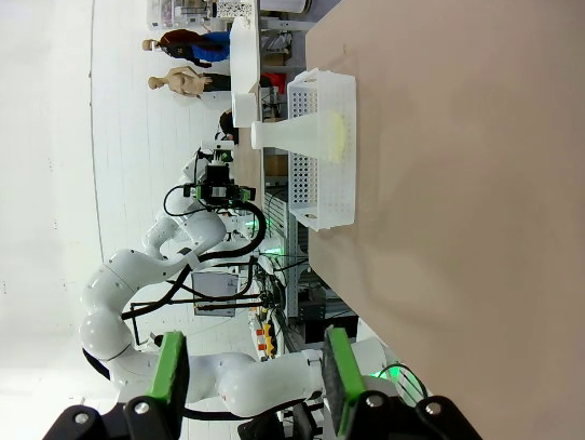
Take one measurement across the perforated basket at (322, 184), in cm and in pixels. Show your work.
Physical span ≈ 27.2 cm
Edge pixels: (322, 71), (322, 228)
Apparent span = 228 − 71 = 157 px
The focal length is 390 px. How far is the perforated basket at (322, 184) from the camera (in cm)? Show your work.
Distance = focal length × physical span / apparent span = 390 × 27.2 / 157 = 67.6 cm
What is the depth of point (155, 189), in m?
4.28
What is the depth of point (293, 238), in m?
1.84
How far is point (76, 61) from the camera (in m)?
3.71
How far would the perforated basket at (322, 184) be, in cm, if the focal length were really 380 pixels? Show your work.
Distance = focal length × physical span / apparent span = 380 × 27.2 / 157 = 65.8 cm
